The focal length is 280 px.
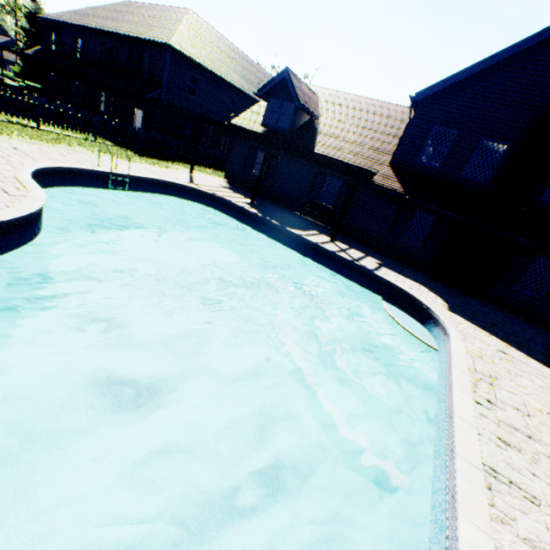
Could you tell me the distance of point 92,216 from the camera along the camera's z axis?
1056 cm

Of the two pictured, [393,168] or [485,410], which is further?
[393,168]

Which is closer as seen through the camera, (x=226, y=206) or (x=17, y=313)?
(x=17, y=313)

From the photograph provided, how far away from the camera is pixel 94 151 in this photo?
1284 centimetres

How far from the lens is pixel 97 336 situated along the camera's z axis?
648cm

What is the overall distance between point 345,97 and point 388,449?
66.3 feet

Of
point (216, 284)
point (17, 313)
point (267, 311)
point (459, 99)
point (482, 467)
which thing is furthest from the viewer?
point (459, 99)

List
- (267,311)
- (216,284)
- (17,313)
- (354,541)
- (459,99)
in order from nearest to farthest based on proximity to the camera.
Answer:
(354,541)
(17,313)
(267,311)
(216,284)
(459,99)

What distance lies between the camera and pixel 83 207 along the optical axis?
10.2 metres

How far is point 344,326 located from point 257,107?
54.9 feet

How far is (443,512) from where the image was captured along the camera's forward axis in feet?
10.2

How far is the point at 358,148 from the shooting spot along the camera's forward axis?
15062mm

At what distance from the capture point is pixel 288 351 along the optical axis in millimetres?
8023

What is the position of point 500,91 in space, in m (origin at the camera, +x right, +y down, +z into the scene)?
(9.11, -7.41, 11.11)

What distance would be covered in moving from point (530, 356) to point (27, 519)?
36.7 feet

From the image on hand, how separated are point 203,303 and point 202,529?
600cm

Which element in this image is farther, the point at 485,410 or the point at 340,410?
the point at 340,410

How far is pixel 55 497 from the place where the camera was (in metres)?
3.78

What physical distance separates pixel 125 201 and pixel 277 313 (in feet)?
25.1

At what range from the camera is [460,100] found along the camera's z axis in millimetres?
11805

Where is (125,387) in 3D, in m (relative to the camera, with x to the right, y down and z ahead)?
(-3.02, 2.27, 5.58)

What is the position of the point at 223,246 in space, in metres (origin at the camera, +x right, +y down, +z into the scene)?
(-2.52, -1.42, 13.53)

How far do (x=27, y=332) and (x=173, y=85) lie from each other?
21.9 metres
